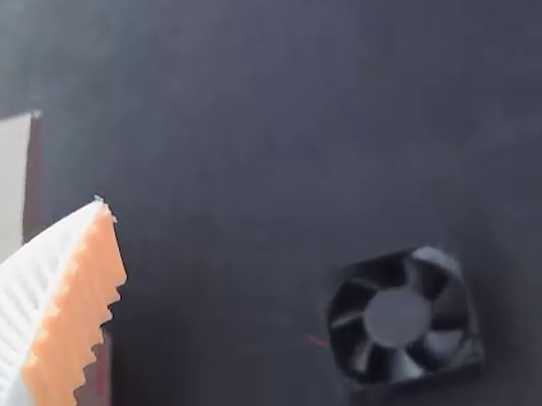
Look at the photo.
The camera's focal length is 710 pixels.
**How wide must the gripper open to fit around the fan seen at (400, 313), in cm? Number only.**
9.1

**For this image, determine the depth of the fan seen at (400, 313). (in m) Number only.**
0.430

